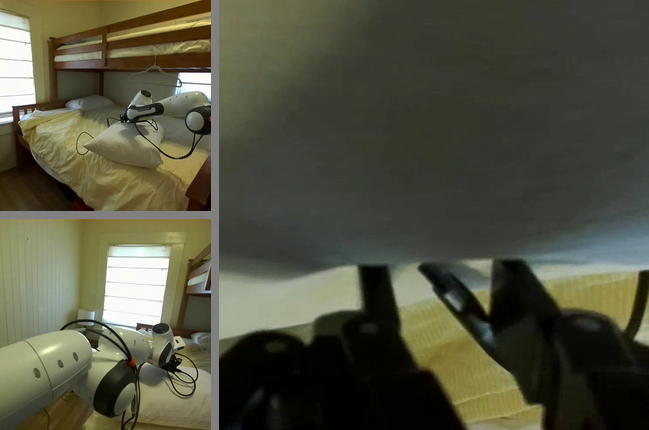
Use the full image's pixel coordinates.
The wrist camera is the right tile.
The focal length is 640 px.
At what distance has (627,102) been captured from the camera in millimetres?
101

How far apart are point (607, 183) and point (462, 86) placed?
0.05 metres

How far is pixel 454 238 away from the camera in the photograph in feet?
0.49

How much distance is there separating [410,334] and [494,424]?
0.869 ft

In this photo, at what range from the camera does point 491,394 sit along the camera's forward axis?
893mm

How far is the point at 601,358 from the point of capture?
121 mm

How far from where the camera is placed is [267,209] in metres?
0.12

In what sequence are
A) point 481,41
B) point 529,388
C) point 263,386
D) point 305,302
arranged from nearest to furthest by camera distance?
point 481,41
point 263,386
point 529,388
point 305,302

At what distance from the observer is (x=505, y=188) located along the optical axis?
126 mm

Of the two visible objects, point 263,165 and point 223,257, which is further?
point 223,257

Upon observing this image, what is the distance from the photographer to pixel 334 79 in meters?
0.09

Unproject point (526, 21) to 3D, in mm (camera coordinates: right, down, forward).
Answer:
(11, -23, 80)

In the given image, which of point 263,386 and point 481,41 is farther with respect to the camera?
point 263,386

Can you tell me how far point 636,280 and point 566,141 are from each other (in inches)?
21.74

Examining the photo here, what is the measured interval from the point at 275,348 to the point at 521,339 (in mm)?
63

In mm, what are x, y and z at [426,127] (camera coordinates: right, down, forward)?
(-1, -14, 101)

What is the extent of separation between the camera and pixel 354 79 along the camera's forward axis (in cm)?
8.7
